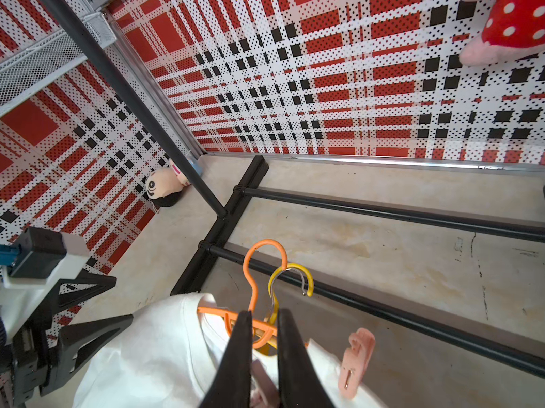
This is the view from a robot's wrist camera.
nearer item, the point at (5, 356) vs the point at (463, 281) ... point at (5, 356)
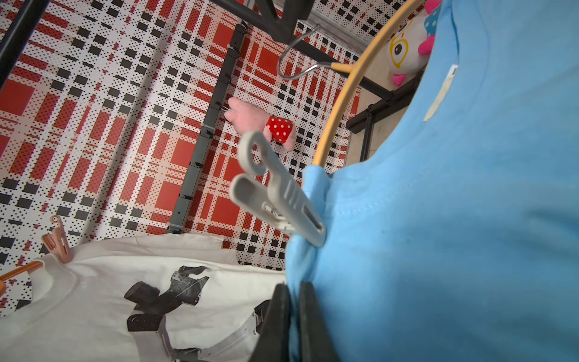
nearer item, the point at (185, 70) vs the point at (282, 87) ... point at (185, 70)
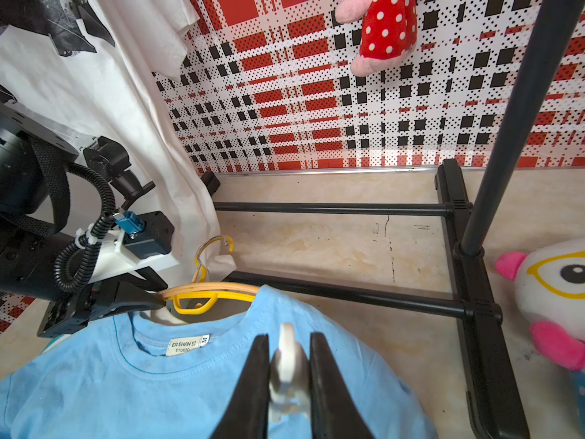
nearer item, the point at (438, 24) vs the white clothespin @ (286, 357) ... white clothespin @ (286, 357)
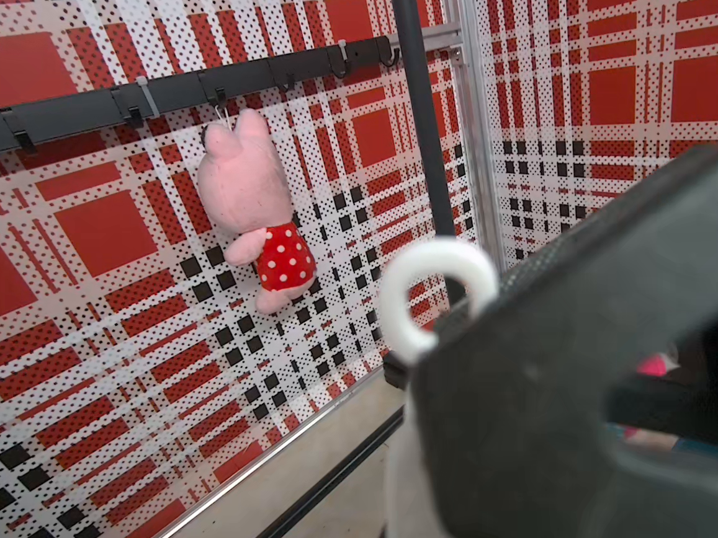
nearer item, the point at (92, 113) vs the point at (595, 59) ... point at (92, 113)
